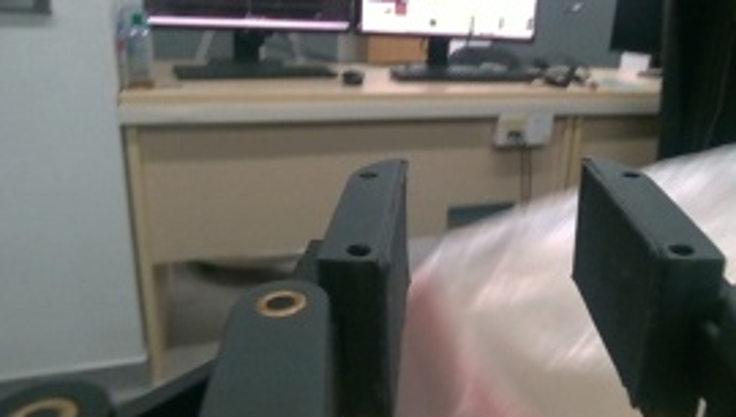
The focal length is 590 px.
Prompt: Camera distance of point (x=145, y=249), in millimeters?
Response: approx. 1478 millimeters

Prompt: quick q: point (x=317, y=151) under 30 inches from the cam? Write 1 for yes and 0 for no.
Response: 0

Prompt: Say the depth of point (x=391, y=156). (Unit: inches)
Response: approx. 60.7 inches

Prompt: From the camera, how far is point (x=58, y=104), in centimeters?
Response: approx. 129.9 centimeters

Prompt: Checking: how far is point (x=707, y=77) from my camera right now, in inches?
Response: approx. 52.5 inches

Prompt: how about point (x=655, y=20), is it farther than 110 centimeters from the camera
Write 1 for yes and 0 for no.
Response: 1

